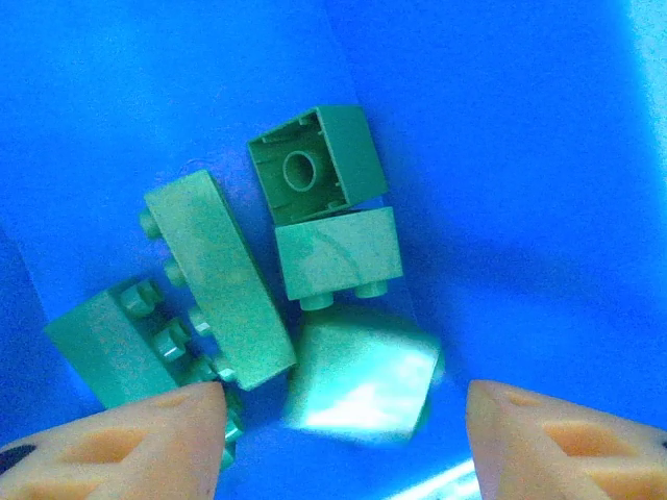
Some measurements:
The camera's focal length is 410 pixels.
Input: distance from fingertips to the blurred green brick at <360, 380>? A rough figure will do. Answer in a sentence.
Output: The gap between the jaw tips and the blurred green brick at <360, 380> is about 3 cm.
